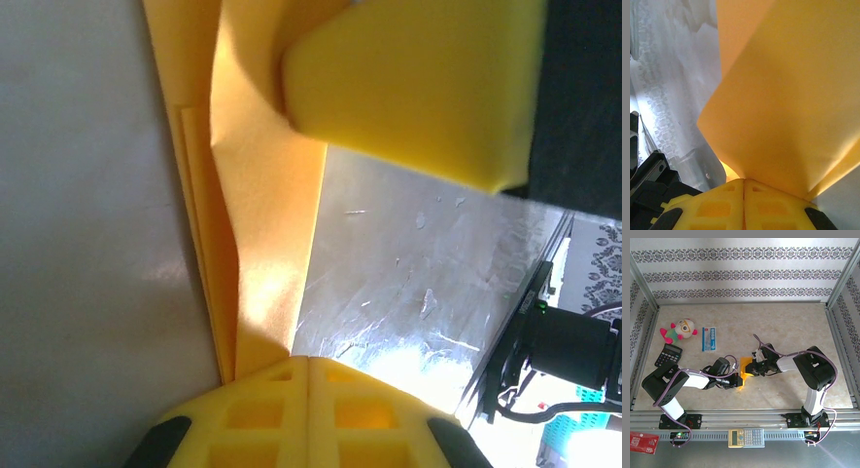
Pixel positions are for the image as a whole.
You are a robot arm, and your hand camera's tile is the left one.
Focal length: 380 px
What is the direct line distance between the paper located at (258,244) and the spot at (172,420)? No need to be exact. 33 mm
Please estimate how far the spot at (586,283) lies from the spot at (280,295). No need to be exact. 696 mm
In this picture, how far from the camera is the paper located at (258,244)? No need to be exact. 73 mm
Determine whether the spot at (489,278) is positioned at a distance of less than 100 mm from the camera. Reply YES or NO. NO
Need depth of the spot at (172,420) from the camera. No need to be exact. 63 mm
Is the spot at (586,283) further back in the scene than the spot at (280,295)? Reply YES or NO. YES
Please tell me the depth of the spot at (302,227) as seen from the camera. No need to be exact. 81 mm
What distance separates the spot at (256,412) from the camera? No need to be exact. 72 mm
